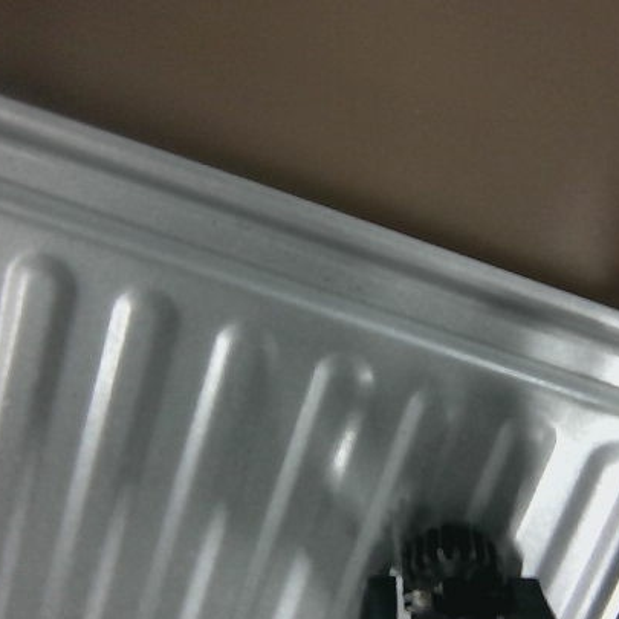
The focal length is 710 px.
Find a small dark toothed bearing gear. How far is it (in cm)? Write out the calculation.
Location: (450, 564)
Endpoints: (404, 585), (502, 578)
Size in pixels = sqrt((502 - 404)^2 + (585 - 578)^2) = 98 px
Actual size ≈ 2.0 cm
Distance from the camera = focal length * actual size / size in pixels = 710 * 2.0 / 98 = 14.5 cm
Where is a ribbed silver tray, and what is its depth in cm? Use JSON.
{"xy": [196, 385], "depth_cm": 14.2}
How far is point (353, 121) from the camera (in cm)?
13.1
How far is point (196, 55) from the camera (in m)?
0.127
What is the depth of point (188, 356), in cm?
14.0
